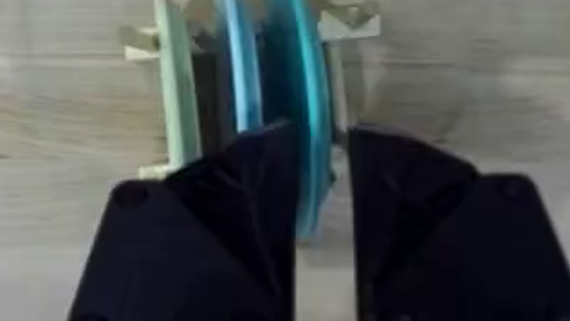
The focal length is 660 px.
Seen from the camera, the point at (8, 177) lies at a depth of 0.342m.
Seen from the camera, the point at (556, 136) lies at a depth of 0.345m.
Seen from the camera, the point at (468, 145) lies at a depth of 0.345m.
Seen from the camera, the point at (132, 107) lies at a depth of 0.340m.
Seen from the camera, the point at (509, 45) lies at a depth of 0.339m.
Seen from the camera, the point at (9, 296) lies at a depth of 0.349m.
